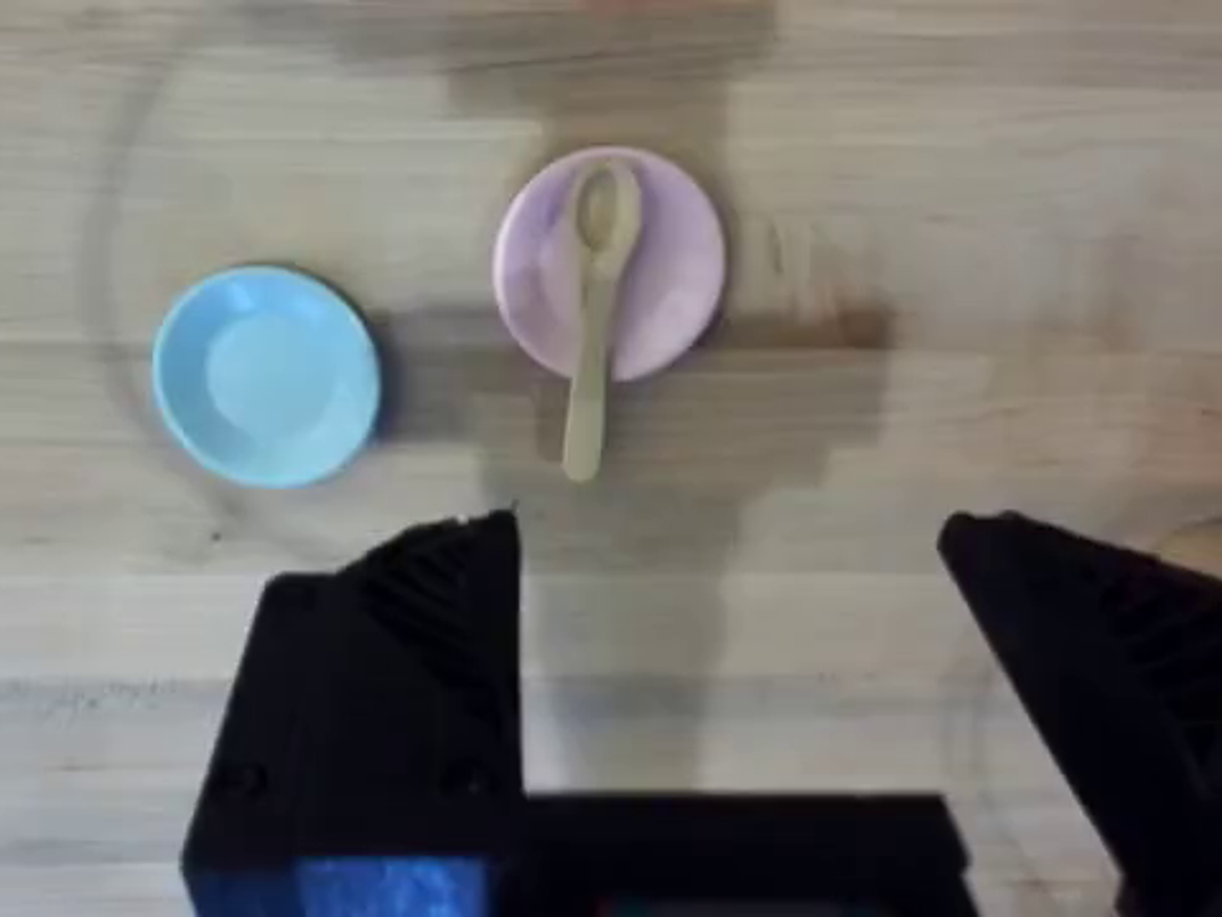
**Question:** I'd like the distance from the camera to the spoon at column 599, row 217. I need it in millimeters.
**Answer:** about 305 millimeters

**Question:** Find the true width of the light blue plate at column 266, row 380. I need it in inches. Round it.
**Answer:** about 3 inches

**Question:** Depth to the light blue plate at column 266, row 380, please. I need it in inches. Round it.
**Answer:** about 13 inches

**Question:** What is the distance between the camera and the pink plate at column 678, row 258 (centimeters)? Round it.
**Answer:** about 32 centimeters

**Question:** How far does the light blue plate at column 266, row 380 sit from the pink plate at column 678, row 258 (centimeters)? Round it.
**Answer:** about 15 centimeters

